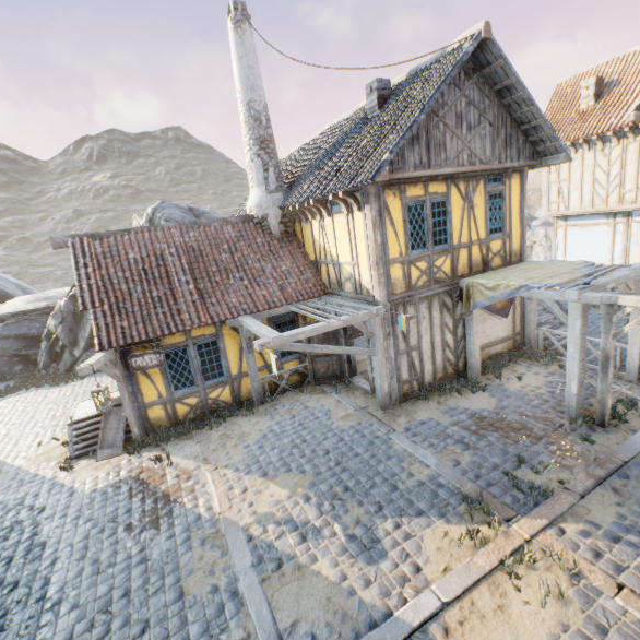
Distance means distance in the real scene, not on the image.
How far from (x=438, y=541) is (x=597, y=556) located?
2.17 metres

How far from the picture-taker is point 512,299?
11.0 meters

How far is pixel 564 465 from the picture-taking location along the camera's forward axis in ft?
22.5

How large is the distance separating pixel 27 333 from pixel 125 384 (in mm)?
13614

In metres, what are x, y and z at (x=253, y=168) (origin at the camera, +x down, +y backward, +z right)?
(-5.13, -11.70, -2.25)

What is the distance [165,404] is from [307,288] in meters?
5.35

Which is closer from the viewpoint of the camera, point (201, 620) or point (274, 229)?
point (201, 620)

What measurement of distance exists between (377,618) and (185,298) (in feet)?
26.7

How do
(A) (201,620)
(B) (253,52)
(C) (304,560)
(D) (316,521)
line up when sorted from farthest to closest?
1. (B) (253,52)
2. (D) (316,521)
3. (C) (304,560)
4. (A) (201,620)

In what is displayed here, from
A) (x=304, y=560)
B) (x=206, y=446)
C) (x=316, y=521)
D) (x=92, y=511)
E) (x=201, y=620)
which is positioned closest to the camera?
(x=201, y=620)

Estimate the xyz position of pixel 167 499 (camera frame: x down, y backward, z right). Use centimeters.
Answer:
(381, -746, -324)

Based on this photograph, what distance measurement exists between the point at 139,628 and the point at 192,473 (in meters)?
3.28

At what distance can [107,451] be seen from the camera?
9333 mm

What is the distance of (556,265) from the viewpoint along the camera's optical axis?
9614 mm

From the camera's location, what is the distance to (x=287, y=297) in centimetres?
1071

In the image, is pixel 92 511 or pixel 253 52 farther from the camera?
pixel 253 52

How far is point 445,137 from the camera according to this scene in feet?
28.4

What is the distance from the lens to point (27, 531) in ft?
23.4

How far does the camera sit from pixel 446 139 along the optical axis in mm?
8673

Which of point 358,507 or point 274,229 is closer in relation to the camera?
point 358,507

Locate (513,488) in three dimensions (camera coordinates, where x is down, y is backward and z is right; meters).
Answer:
(3.06, -6.47, 3.52)

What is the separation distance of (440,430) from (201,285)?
764cm

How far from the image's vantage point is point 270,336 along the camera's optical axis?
301 inches
